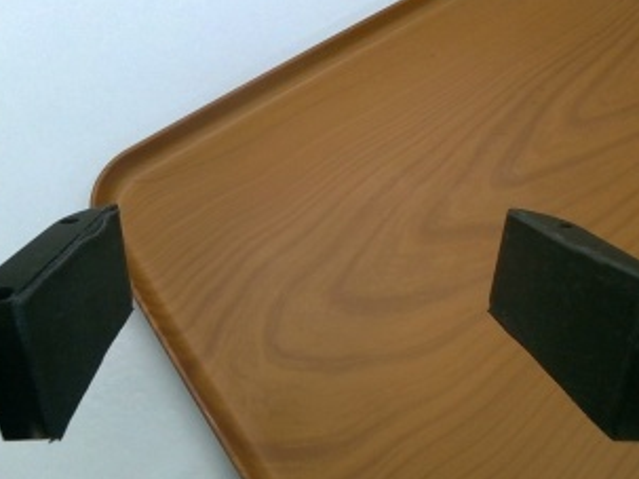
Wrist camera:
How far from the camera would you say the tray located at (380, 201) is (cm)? Roughly 23.3 cm from the viewpoint.
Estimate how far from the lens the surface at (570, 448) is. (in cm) I'd say 18.9 cm.
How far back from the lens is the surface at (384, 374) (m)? Looks like 0.197 m.
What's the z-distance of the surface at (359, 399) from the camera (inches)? The depth is 7.6 in.
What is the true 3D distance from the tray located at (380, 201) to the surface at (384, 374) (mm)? About 84 mm.
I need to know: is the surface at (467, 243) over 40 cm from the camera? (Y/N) N
